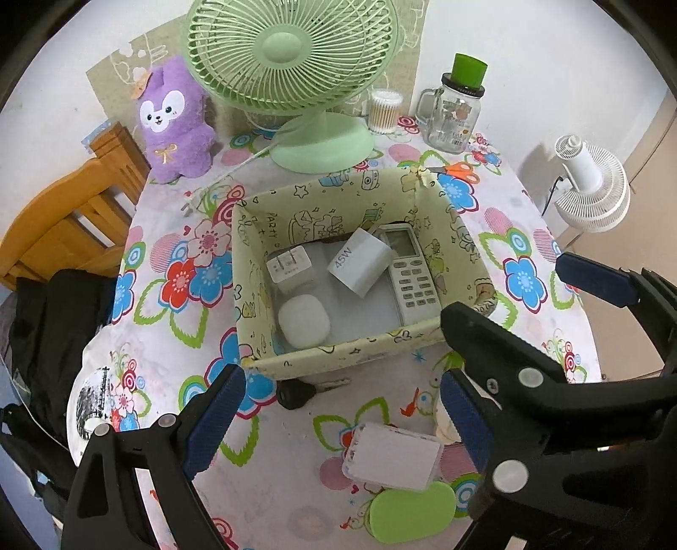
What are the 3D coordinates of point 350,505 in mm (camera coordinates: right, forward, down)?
(10, 198, 210)

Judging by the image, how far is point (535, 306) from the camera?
27.6 cm

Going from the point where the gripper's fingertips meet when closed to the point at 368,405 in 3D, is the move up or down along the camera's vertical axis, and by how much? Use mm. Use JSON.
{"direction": "down", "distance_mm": 74}

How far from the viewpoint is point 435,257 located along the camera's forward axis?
24.8 cm

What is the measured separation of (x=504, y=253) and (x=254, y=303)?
319 millimetres

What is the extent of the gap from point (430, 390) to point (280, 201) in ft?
0.773

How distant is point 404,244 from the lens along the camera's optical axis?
27.5cm

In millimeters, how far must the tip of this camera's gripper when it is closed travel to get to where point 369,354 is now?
60

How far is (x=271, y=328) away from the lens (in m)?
0.223

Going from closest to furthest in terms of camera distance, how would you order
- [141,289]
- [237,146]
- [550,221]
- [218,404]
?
[218,404], [141,289], [237,146], [550,221]

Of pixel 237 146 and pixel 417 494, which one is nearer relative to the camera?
pixel 417 494

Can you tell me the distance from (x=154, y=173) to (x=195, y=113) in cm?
13.3

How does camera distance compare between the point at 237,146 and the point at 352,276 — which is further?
the point at 237,146

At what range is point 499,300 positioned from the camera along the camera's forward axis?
0.916 ft

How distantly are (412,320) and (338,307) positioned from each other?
0.252ft

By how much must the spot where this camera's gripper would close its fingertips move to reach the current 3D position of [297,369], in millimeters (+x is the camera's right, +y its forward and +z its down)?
(-31, 50, 19)

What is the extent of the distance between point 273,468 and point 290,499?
39 millimetres

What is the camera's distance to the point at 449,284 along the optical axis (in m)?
0.236

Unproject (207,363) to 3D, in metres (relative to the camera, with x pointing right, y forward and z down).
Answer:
(-0.147, 0.252, 0.075)

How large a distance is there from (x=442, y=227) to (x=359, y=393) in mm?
179

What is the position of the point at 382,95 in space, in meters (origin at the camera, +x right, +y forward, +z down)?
(0.069, 0.339, -0.336)

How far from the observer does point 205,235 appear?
0.313 m

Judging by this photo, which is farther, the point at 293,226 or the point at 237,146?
the point at 237,146

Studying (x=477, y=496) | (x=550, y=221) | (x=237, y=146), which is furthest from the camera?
(x=550, y=221)

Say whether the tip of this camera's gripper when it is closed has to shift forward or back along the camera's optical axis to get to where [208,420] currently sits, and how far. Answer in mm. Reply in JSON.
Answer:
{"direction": "back", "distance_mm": 53}

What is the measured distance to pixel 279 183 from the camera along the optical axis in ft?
1.144

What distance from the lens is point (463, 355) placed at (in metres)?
0.076
